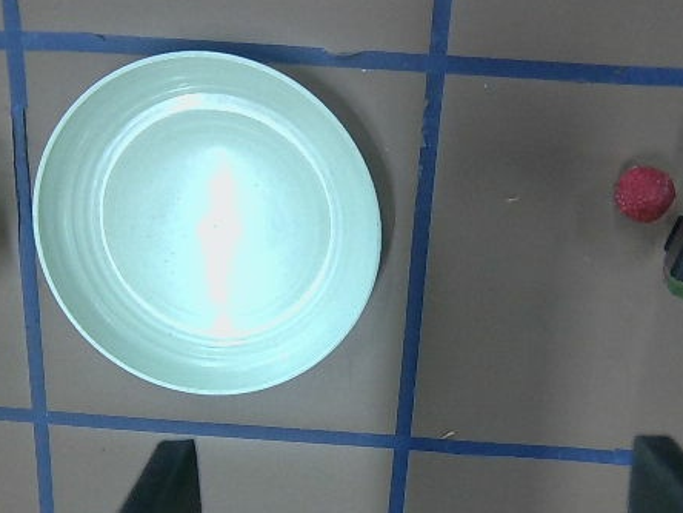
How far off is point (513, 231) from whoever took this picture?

From the lens, point (513, 231) is about 41.8 centimeters away.

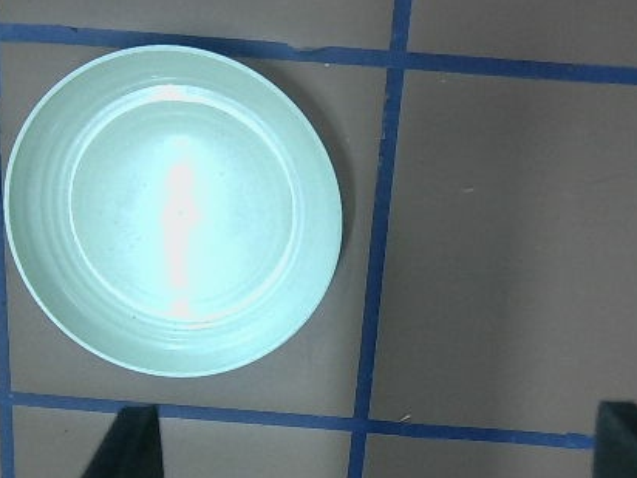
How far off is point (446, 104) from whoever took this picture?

From the lens, point (446, 104) is about 41.9 centimeters away.

